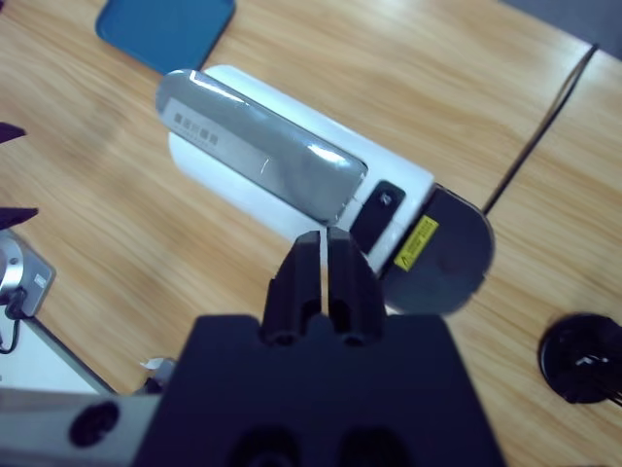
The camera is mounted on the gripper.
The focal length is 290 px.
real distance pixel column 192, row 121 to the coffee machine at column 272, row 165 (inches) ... 2.7
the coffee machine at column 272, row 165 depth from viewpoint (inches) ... 7.9
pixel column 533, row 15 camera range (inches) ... 14.9
